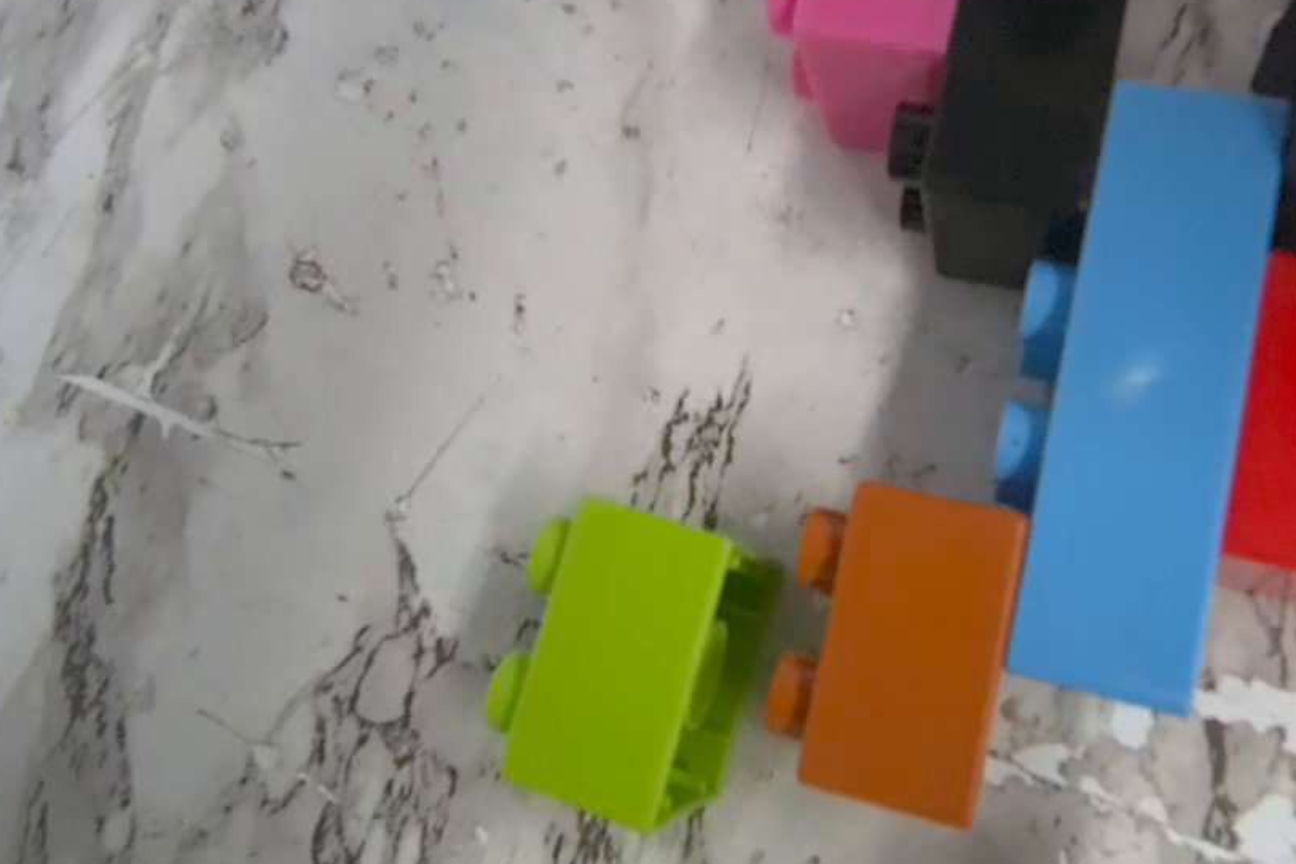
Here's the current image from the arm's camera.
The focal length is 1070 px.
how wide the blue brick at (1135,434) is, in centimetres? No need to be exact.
2 centimeters
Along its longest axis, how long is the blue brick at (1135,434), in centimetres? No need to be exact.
6 centimeters
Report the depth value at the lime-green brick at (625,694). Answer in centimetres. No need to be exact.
12 centimeters
